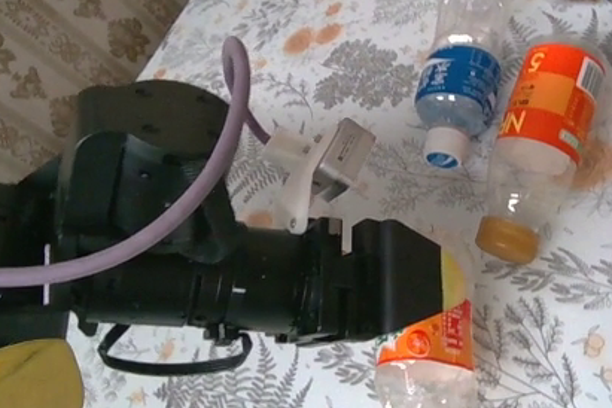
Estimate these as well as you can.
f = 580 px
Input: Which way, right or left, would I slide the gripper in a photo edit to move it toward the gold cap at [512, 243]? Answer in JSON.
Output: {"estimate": "right"}
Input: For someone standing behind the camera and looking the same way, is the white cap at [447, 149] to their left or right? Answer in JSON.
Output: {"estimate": "right"}
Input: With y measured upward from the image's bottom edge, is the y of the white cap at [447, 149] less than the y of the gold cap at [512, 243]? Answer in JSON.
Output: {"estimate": "no"}
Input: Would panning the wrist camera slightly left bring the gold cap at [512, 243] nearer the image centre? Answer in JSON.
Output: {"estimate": "no"}
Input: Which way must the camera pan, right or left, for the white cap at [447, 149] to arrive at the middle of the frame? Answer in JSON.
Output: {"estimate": "right"}
